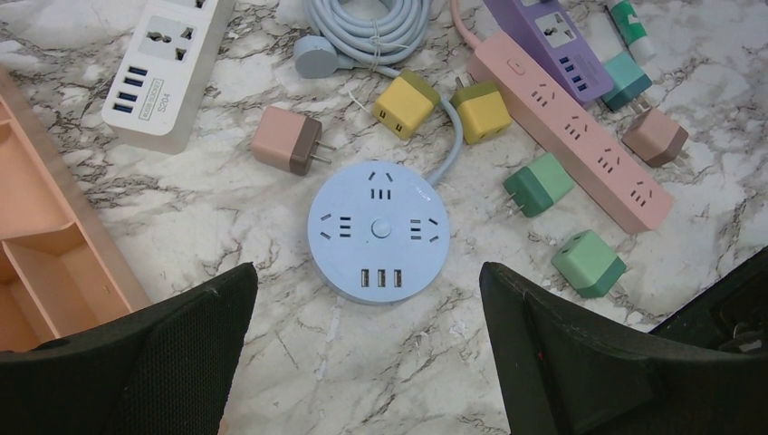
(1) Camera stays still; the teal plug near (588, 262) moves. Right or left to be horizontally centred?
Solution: left
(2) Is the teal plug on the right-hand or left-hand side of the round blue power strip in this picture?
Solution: right
